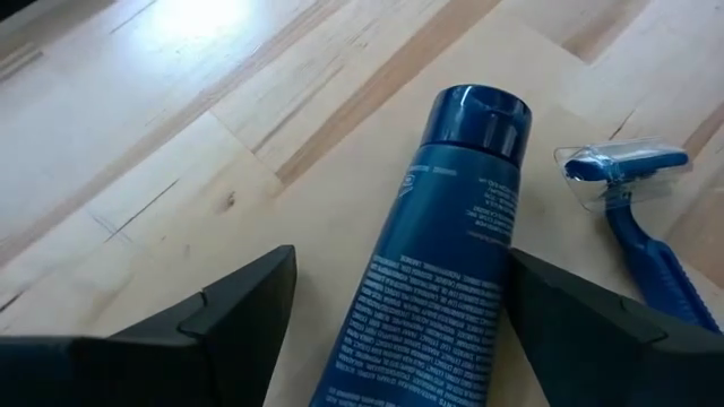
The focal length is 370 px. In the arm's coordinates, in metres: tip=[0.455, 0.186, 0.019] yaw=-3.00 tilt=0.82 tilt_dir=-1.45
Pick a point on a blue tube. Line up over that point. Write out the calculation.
Blue tube: pixel (436, 271)
Spot straight below the gripper: (398, 270)
Gap right in the image ≈ 0.006 m
Gap up in the image ≈ -0.007 m
Image right, in the arm's axes = (cos(yaw), sin(yaw)) = (cos(-3.00), sin(-3.00)) = (-0.990, -0.141)
Image up, in the arm's axes = (-sin(yaw), cos(yaw)) = (0.141, -0.990)
Move = gap right × image right + gap up × image up = 0.006 × (-0.990, -0.141) + (-0.007) × (0.141, -0.990) = (-0.007, 0.006) m
Target = tip + move = (0.455, 0.186) + (-0.007, 0.006) = (0.448, 0.192) m
Length of the move = √((-0.007)² + 0.006²) = 0.009 m
Lined up already (within 0.02 m)? 0.009 < 0.02, so yes
